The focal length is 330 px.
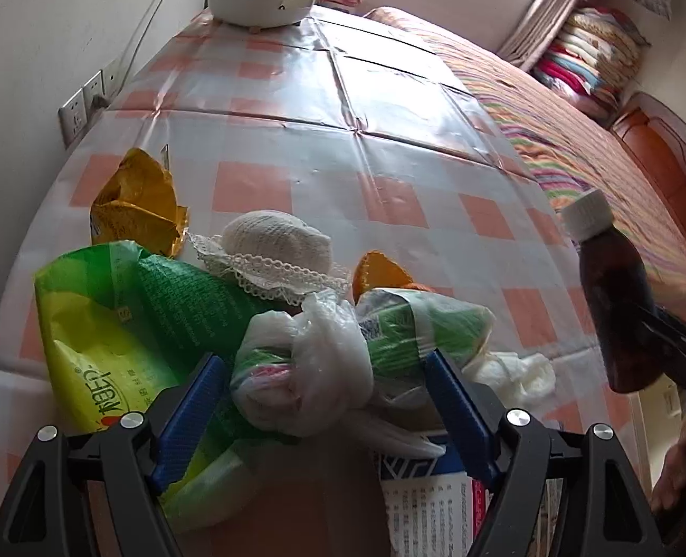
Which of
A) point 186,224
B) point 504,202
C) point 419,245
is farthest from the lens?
point 504,202

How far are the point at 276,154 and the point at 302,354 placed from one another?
19.9cm

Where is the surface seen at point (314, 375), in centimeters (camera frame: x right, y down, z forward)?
(-0.9, 3.1, 10.1)

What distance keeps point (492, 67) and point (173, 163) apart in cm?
105.6

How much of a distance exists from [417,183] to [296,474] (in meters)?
0.255

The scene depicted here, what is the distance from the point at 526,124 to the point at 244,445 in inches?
28.88

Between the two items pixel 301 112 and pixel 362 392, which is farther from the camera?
pixel 301 112

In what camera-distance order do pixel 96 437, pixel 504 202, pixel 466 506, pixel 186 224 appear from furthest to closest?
pixel 504 202 → pixel 186 224 → pixel 466 506 → pixel 96 437

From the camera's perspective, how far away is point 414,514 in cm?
10.6

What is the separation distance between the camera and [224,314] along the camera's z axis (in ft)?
0.426

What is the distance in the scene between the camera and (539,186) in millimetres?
400

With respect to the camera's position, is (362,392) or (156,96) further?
(156,96)

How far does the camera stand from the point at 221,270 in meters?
0.131

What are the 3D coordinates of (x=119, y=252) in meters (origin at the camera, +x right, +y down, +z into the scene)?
(-0.090, -0.010, 0.108)

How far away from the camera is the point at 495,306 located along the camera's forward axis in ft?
0.776

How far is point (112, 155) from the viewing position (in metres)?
0.196

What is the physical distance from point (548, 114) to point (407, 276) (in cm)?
95.0

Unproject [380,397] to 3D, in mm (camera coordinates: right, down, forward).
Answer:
(14, 44, 113)

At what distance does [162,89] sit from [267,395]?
32.9cm

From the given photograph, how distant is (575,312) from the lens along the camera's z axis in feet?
0.893

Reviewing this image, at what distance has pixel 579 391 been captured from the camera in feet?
0.721

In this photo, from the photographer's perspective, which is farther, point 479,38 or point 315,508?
point 479,38

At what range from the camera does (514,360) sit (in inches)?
5.22
